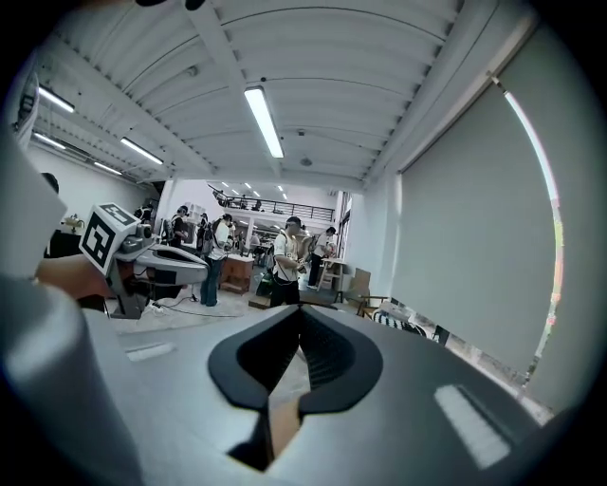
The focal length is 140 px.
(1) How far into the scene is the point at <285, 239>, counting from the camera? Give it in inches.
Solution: 74.5 in
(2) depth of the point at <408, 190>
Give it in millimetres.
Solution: 1665 mm
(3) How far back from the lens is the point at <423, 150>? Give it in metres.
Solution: 1.262 m
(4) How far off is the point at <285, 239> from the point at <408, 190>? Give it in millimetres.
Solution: 1818 mm
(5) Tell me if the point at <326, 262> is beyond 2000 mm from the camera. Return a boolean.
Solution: true
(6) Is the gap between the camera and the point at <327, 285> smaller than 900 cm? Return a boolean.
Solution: true
